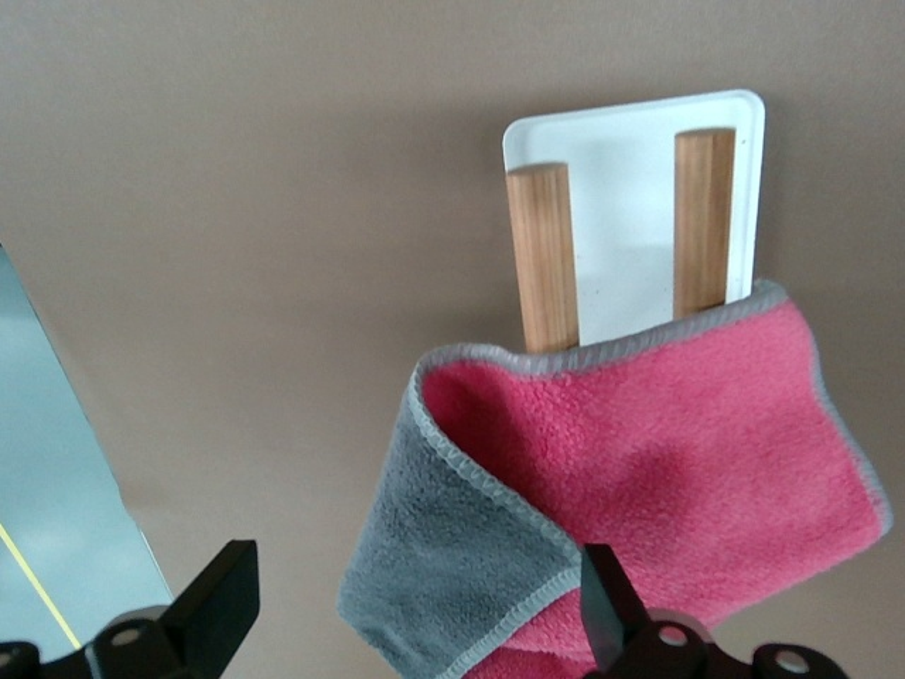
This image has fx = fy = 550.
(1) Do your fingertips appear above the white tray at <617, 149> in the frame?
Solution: no
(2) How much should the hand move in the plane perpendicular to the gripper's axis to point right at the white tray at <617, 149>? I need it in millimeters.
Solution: 79 millimetres to the right and 140 millimetres up
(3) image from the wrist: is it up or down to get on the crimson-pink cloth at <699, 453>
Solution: up
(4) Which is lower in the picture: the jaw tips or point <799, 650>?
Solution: point <799, 650>
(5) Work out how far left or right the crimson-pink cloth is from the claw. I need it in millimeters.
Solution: 78 millimetres to the right
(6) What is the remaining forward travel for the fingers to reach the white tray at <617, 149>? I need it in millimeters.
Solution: roughly 83 millimetres
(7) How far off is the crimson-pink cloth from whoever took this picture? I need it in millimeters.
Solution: roughly 153 millimetres
